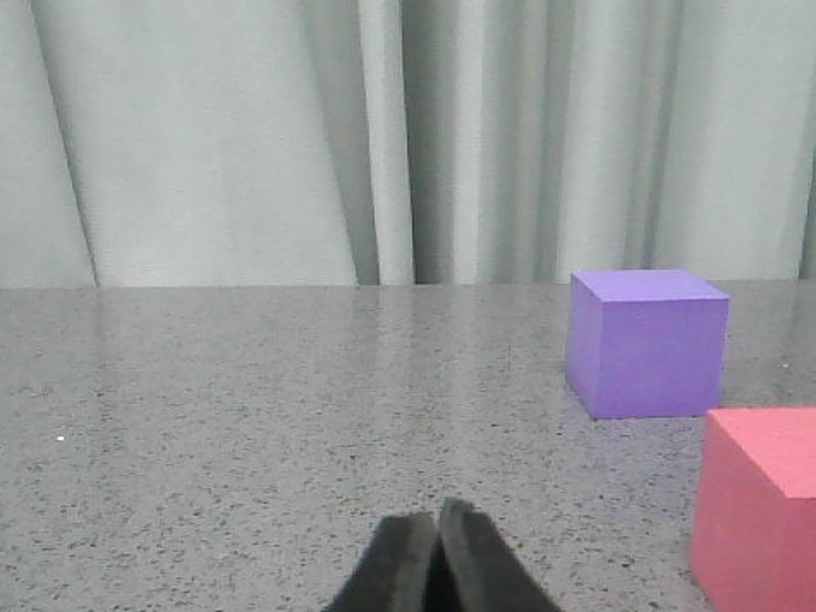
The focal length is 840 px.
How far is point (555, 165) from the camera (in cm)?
66.8
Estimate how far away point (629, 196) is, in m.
0.665
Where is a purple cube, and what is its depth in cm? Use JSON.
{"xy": [646, 327], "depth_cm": 39.5}
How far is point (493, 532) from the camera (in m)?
0.111
